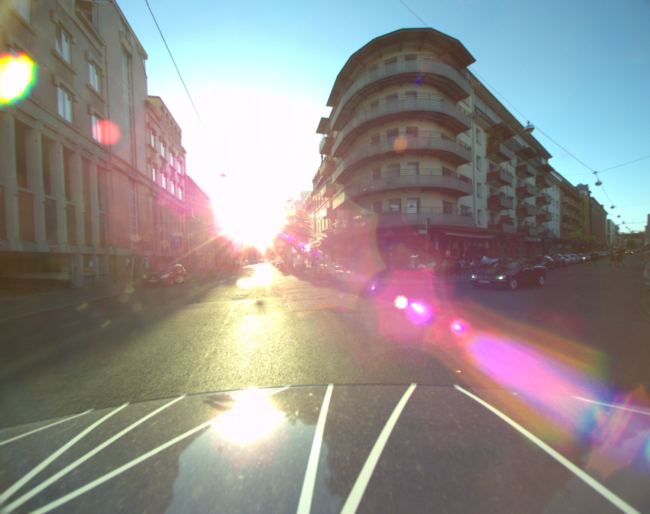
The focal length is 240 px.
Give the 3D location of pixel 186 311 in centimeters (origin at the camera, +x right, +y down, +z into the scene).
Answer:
(-466, 183, 834)

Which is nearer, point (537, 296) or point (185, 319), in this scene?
point (185, 319)

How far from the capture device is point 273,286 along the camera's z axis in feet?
49.8

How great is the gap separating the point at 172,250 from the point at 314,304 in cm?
2665

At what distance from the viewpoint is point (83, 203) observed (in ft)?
48.9

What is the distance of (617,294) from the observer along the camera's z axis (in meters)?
10.2

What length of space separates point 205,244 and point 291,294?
37.0 m

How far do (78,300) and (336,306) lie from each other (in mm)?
12777

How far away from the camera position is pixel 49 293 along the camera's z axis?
1349 centimetres

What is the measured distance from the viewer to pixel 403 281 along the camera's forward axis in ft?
52.8

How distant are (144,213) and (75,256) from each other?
8.90 meters

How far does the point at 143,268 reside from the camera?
21.8 meters

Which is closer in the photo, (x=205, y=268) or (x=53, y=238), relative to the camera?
(x=53, y=238)

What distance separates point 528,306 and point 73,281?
22.3 m

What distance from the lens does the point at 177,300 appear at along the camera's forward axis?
10.8 m

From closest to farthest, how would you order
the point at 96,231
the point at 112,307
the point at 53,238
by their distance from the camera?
1. the point at 112,307
2. the point at 53,238
3. the point at 96,231

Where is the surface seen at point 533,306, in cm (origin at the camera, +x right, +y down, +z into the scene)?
(709, 167, 811)

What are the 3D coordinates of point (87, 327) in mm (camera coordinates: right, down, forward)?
(-6396, 1887, 6723)

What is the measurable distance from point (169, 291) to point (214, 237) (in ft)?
130

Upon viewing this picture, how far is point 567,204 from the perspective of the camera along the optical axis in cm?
5370

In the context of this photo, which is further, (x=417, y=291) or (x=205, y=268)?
(x=205, y=268)

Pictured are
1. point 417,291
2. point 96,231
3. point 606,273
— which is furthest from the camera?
point 606,273

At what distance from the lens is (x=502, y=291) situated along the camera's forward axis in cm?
1124
